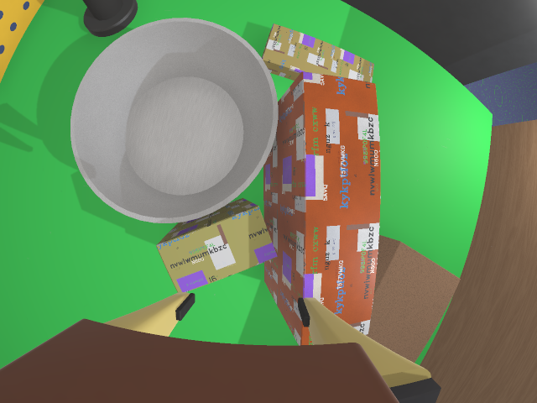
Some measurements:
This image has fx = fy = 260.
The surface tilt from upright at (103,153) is 8°.
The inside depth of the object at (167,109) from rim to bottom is 113 millimeters.
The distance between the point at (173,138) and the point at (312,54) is 223 millimeters.
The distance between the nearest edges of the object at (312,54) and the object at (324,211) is 57 millimeters.
